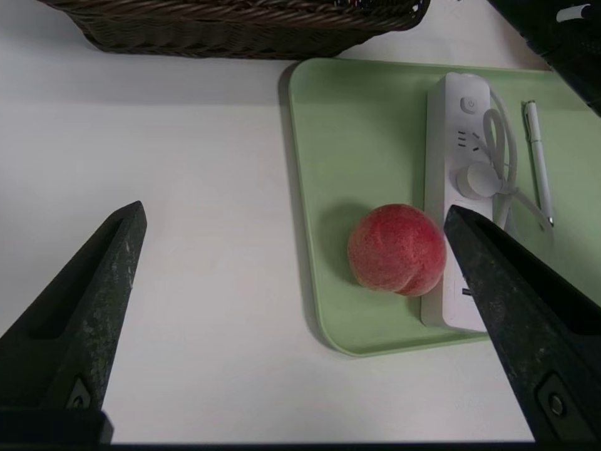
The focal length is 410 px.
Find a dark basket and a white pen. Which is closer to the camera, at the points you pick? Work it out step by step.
Dark basket: at (323, 38), depth: about 33.3 cm
White pen: at (529, 107), depth: about 42.2 cm
Compare the depths: 33.3 < 42.2
Answer: dark basket
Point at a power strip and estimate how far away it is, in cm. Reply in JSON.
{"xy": [459, 102], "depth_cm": 37.2}
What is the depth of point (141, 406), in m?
0.28
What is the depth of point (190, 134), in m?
0.34
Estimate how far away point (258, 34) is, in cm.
31.8
